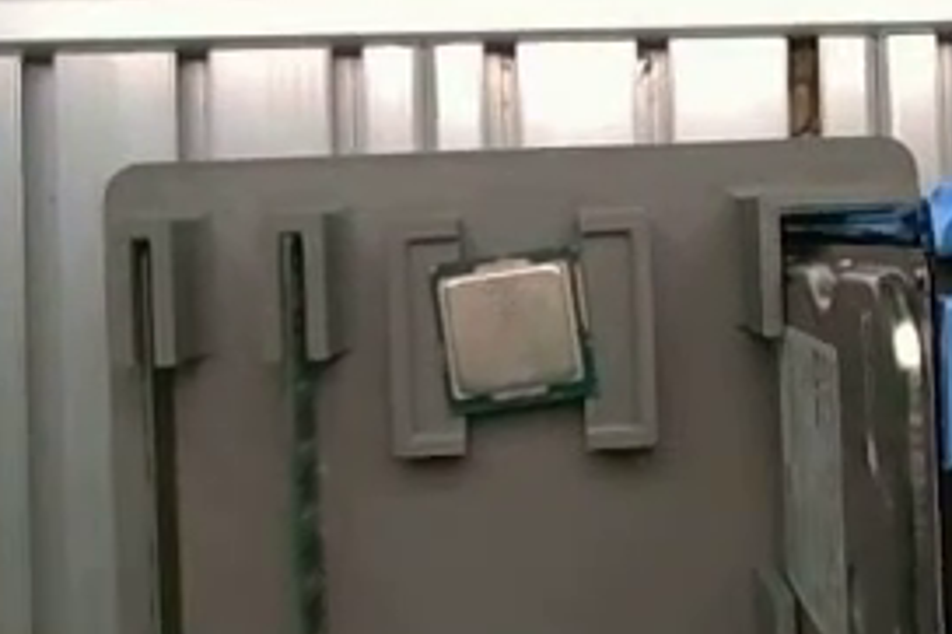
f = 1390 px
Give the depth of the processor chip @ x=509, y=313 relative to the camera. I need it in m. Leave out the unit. 0.341
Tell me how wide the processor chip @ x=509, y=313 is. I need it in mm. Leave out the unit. 35
